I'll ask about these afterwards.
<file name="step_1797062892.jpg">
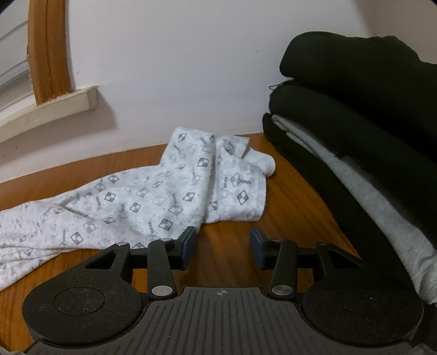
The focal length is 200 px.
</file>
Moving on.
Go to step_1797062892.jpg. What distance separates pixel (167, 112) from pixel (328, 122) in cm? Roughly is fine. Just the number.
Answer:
22
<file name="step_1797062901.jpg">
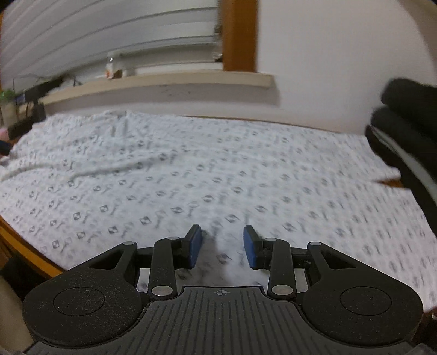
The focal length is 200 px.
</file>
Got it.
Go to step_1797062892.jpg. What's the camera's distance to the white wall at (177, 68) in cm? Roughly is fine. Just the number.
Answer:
25
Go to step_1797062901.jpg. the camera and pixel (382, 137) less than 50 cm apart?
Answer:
Yes.
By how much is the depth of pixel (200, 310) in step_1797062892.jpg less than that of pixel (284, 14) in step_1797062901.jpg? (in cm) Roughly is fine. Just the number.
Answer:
24
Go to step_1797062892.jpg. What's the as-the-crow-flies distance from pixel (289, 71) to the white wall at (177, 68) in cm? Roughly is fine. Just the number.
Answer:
16
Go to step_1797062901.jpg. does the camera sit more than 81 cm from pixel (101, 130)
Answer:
No.
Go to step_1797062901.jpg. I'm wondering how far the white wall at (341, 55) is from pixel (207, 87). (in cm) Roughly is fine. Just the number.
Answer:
30
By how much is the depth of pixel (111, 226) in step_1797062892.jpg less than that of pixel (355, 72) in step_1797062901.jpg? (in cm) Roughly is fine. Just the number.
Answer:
16
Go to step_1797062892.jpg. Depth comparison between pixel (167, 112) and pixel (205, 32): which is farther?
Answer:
pixel (167, 112)
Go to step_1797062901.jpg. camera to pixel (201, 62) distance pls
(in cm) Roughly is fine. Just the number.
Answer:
45
